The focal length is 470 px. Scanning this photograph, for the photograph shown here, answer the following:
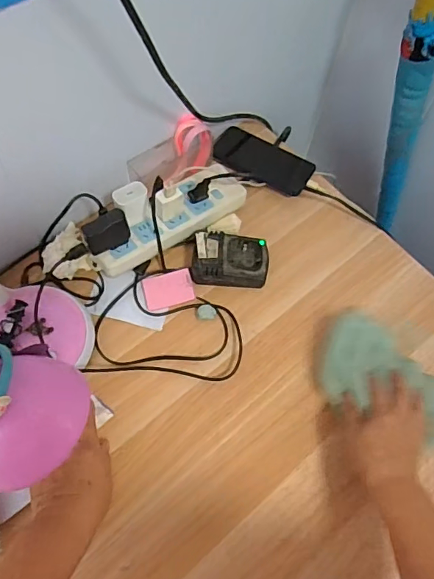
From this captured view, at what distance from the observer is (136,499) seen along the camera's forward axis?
530 mm

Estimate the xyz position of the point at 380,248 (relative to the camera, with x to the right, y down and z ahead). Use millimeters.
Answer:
(239, -60, 684)

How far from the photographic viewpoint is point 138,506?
20.76 inches

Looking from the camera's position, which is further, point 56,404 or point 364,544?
point 364,544

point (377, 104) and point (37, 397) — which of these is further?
point (377, 104)

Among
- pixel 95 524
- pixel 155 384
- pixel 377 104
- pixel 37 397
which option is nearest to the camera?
pixel 37 397

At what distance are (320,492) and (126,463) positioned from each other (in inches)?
8.90

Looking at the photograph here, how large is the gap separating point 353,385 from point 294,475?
0.13 m

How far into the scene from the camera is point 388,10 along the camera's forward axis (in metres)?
0.77

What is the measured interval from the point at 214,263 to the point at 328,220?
198 millimetres

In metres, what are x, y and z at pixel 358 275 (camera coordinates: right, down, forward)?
(0.201, -0.020, 0.664)

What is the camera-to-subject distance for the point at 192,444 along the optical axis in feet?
1.83

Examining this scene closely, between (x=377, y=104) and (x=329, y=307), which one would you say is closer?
(x=329, y=307)

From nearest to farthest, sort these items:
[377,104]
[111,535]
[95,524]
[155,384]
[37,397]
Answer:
[37,397] < [95,524] < [111,535] < [155,384] < [377,104]

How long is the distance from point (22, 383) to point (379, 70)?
2.583ft

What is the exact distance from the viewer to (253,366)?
0.60m

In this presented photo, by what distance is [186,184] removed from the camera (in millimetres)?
676

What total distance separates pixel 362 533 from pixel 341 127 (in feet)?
2.36

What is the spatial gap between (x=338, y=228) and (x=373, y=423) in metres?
0.30

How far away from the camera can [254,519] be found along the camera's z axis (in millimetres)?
528

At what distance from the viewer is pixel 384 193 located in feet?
2.84

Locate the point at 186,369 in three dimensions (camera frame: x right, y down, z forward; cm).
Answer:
(-3.9, 10.2, 59.8)

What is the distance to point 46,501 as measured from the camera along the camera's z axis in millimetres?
447
